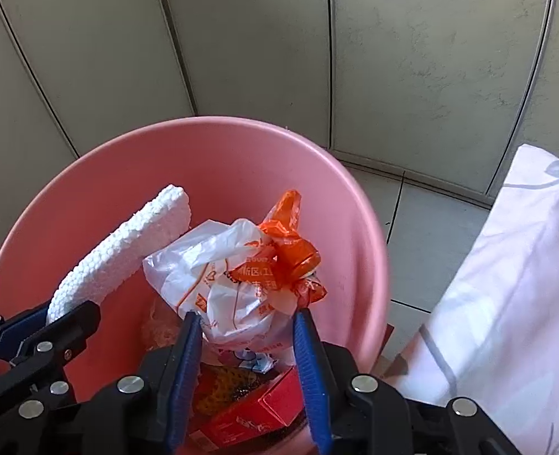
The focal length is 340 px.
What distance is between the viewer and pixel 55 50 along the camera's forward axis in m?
0.434

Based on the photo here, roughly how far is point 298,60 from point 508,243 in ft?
2.028

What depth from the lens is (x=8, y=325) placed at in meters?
0.114

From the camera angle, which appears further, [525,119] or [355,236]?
[525,119]

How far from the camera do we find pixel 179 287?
115 millimetres

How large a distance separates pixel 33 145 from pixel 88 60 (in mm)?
194

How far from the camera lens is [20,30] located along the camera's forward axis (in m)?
0.353

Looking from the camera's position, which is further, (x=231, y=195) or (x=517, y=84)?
(x=517, y=84)

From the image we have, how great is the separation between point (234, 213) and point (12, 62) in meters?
0.467

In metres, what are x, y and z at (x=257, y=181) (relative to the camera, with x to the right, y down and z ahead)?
(-0.015, -0.032, 0.235)

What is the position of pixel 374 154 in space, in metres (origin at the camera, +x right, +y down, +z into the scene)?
(0.225, -0.171, 0.772)

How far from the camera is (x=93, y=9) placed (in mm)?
468

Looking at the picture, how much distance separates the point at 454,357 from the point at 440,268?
62.9 cm

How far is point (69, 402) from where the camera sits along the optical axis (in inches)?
2.56

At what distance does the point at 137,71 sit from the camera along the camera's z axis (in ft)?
2.102

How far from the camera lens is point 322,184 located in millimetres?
191

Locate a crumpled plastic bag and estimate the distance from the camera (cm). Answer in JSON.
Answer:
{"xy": [229, 277], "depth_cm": 11.4}

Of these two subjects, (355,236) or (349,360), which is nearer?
(349,360)
